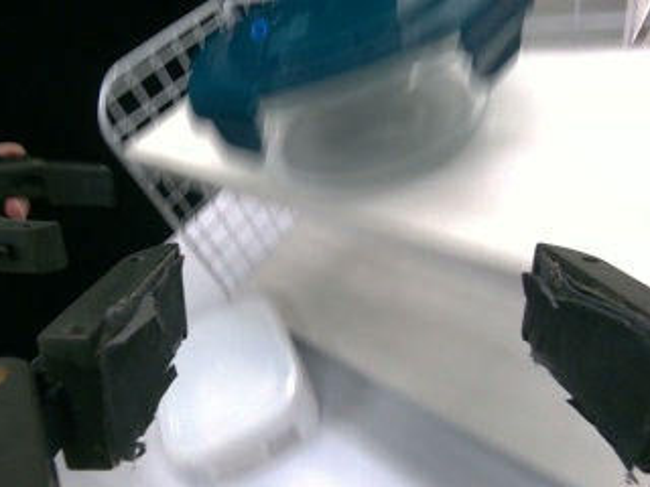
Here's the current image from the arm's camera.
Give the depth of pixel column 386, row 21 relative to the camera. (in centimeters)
15.3
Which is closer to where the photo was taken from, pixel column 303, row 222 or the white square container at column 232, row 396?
white square container at column 232, row 396
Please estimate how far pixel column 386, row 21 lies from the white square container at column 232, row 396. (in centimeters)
26.8
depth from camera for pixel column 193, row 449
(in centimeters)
30.1
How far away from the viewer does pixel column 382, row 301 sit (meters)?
0.396
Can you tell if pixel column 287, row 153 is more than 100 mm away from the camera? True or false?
true
